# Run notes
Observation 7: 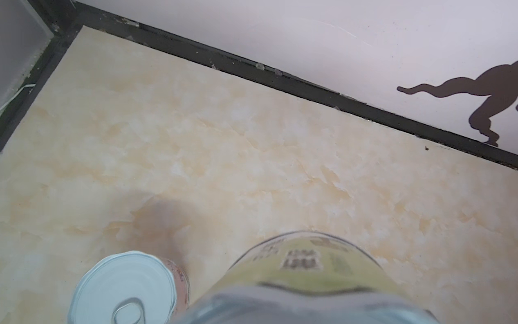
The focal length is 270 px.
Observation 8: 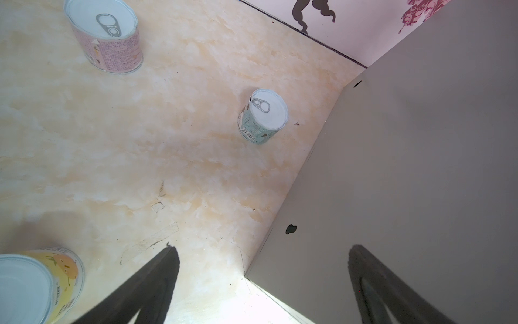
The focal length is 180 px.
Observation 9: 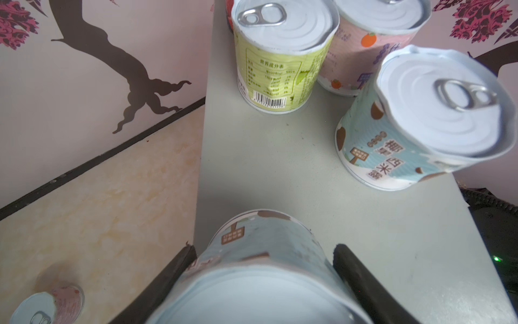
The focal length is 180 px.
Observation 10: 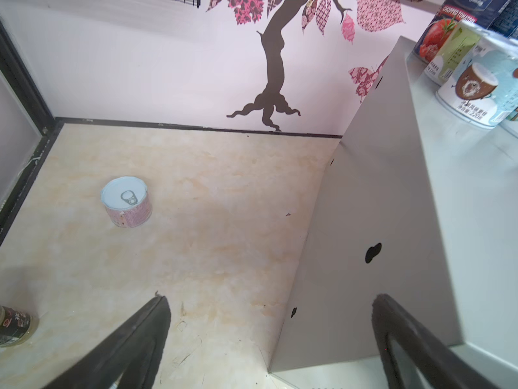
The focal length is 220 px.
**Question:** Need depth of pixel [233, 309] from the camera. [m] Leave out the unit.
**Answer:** 0.400

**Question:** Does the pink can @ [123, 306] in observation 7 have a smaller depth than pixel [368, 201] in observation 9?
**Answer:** No.

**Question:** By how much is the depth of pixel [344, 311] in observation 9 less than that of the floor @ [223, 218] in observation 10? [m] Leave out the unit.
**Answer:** 0.441

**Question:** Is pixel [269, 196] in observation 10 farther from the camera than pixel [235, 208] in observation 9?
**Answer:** Yes.

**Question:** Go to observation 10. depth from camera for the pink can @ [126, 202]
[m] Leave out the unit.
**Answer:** 0.411

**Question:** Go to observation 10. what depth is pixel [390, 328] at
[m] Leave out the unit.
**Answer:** 0.082

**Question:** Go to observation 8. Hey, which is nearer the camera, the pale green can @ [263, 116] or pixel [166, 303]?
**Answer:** pixel [166, 303]

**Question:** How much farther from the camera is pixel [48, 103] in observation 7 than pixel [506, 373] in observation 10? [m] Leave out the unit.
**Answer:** 0.256

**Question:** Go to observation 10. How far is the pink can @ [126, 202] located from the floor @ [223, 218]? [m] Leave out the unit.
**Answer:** 0.189

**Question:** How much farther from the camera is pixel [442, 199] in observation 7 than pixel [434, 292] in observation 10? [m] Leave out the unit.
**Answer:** 0.222

